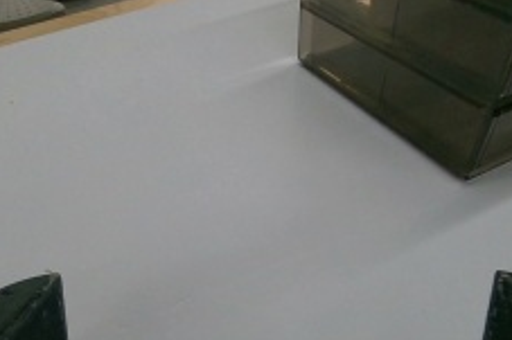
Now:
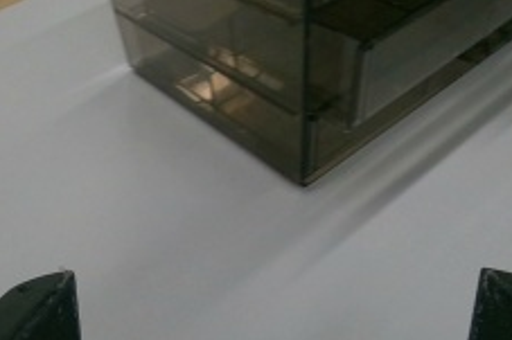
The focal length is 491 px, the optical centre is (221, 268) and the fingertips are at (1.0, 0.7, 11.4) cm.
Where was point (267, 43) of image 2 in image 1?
[469, 39]
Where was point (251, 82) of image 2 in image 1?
[439, 76]
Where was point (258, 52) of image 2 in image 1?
[455, 47]
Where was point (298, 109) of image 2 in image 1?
[487, 102]
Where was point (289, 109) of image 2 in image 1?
[476, 102]
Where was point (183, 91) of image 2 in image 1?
[354, 84]
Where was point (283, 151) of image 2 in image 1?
[453, 146]
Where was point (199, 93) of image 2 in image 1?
[372, 87]
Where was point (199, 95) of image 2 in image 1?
[371, 89]
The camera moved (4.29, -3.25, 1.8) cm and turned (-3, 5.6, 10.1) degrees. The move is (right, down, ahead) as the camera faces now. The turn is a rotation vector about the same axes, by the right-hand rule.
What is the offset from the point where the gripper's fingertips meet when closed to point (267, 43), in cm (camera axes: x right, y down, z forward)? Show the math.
Same point in image 1: (469, 39)
Lens distortion: small
With the camera's turn undone = (469, 39) rotated by (3, -5.6, -10.1) degrees = (373, -19)
Shift in x = 373 - 267 = 106 px
Pixels from centre = 373 - 221 = 152 px
Depth = (focal length × move right - pixels from centre × move ahead) / shift = (491 × 4.29 - 152 × 1.8) / 106 = (2106.39 - 273.6) / 106 = 1832.79 / 106 = 17.3 cm
Right of the camera = (x - centre x) × depth / focal length = (267 - 221) × 17.3 / 491 = 1.6 cm
Down from the camera = (y - centre y) × depth / focal length = (43 - 268) × 17.3 / 491 = -7.9 cm
From the fingertips = (right, down, depth) - fingertips = (1.6, -7.9, 17.3) - (1.0, 0.7, 11.4) = (0.6, -8.6, 5.9) cm
Between the fingers? no
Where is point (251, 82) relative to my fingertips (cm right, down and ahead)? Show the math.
Same point in image 1: (439, 76)
Lens distortion: small
With the camera's turn undone = (439, 76) rotated by (3, -5.6, -10.1) degrees = (350, 22)
Shift in x = 350 - 251 = 99 px
Pixels from centre = 350 - 221 = 129 px
Depth = (focal length × move right - pixels from centre × move ahead) / shift = (491 × 4.29 - 129 × 1.8) / 99 = (2106.39 - 232.2) / 99 = 1874.19 / 99 = 18.9 cm
Right of the camera = (x - centre x) × depth / focal length = (251 - 221) × 18.9 / 491 = 1.2 cm
Down from the camera = (y - centre y) × depth / focal length = (82 - 268) × 18.9 / 491 = -7.2 cm
From the fingertips = (right, down, depth) - fingertips = (1.2, -7.2, 18.9) - (1.0, 0.7, 11.4) = (0.2, -7.9, 7.5) cm
Between the fingers? no
